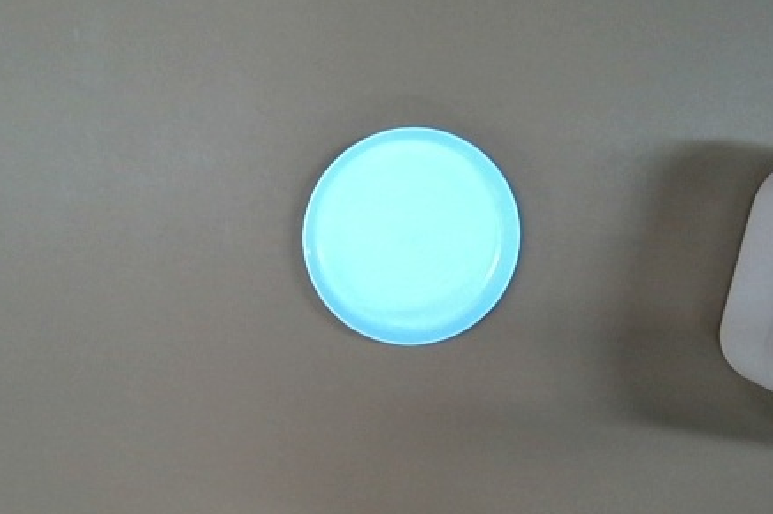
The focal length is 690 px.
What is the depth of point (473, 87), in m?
0.587
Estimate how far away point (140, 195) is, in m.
0.608
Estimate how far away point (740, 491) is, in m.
0.637
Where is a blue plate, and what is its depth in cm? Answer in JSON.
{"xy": [413, 237], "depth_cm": 60.1}
